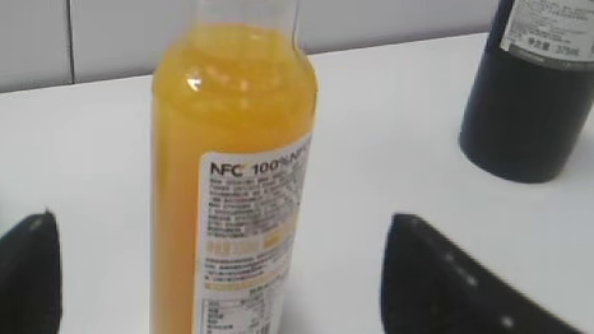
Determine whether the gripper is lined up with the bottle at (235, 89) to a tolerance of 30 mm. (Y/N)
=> Y.
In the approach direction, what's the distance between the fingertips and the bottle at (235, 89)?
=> Roughly 6.0 cm.
